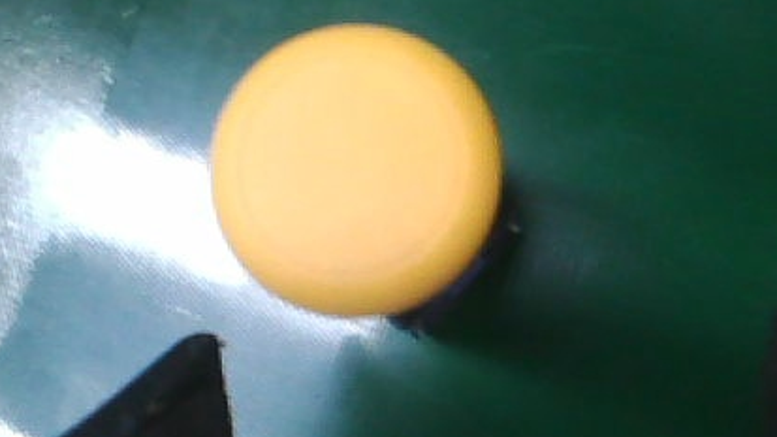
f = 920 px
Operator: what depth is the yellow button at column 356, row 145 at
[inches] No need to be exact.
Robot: approx. 4 inches
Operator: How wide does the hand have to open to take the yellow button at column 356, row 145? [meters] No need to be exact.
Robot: approx. 0.03 meters
